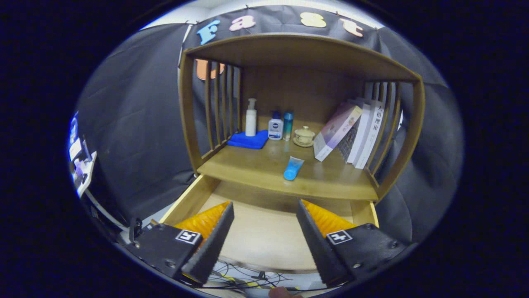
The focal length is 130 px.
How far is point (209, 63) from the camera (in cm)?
28.3
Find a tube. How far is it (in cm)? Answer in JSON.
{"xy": [294, 162], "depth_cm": 37.8}
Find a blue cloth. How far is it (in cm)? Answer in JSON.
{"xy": [239, 141], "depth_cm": 49.5}
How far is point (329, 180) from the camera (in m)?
0.330
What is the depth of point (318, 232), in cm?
7.5
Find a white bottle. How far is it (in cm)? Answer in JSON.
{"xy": [276, 122], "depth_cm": 52.2}
